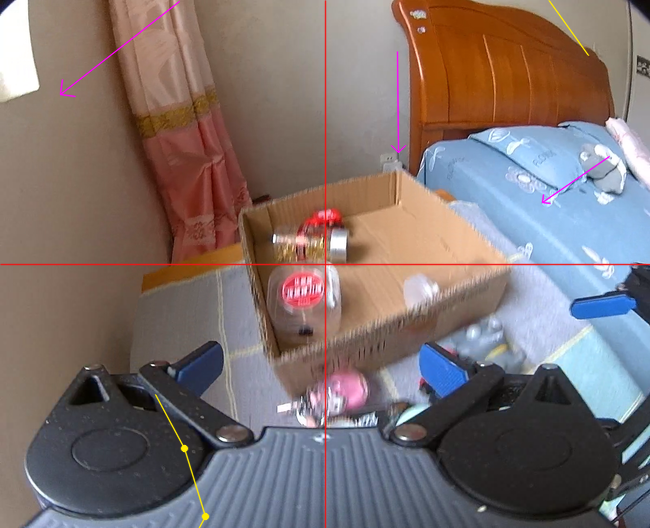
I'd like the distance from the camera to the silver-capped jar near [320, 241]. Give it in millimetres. 370
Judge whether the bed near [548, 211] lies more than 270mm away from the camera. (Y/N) Y.
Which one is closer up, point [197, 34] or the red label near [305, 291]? red label near [305, 291]
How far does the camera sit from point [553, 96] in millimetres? 979
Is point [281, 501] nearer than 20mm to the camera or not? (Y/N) N.
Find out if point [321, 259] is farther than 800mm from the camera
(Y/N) N.
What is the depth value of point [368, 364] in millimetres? 278
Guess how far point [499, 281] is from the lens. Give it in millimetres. 273
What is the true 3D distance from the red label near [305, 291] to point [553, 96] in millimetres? 1625
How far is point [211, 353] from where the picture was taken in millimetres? 126
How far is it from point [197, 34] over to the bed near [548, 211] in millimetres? 1055
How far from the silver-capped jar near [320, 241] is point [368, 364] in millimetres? 163
